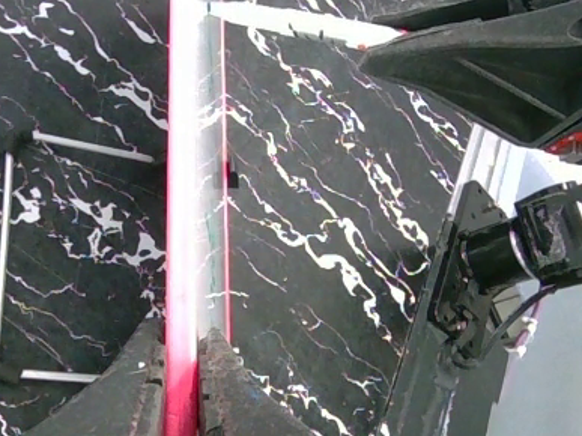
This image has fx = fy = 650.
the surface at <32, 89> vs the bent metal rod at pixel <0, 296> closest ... bent metal rod at pixel <0, 296>
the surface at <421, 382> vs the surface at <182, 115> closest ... surface at <182, 115>
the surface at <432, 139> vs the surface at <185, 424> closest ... surface at <185, 424>
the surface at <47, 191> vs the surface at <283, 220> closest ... surface at <47, 191>
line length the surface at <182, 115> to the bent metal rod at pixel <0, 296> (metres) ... 0.258
